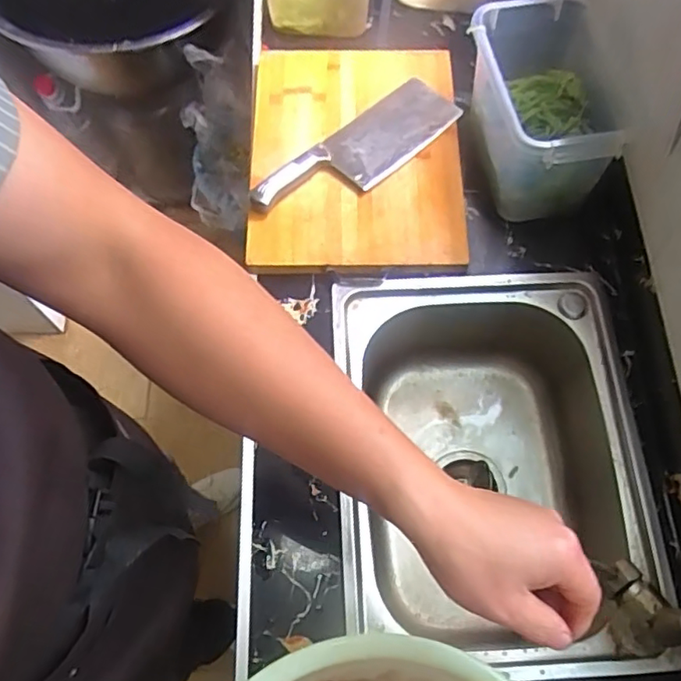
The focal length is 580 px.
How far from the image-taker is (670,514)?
559mm

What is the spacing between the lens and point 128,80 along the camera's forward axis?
3.990 feet

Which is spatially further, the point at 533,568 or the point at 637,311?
the point at 637,311

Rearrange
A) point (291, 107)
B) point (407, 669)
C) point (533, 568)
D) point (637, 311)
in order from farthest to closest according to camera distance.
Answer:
1. point (291, 107)
2. point (637, 311)
3. point (407, 669)
4. point (533, 568)

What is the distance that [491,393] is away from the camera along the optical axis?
0.772 meters

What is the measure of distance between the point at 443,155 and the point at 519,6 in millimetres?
163

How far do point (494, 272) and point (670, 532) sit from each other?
34.0 centimetres

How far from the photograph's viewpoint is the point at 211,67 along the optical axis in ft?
3.792

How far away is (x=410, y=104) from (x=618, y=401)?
41.8 cm

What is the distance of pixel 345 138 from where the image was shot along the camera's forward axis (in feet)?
2.407

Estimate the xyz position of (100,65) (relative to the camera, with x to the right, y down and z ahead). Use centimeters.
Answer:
(-44.4, -50.5, 119.9)

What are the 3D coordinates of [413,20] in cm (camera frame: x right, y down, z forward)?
(9.7, -40.2, 80.0)

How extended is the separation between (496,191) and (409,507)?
0.493 meters

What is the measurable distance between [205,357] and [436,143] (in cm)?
50.5

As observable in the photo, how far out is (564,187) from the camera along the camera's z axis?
646 millimetres

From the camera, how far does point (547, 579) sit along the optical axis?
0.296m

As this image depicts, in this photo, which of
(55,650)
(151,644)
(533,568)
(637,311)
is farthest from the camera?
(637,311)

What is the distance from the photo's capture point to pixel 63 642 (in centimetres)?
36.5

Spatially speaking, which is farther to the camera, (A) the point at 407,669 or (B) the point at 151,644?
(B) the point at 151,644

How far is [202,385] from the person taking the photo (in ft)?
1.068

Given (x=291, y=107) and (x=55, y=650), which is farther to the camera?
(x=291, y=107)

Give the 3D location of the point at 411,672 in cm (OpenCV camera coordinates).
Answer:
(6.2, 28.7, 46.7)

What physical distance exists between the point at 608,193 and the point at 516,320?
160 millimetres
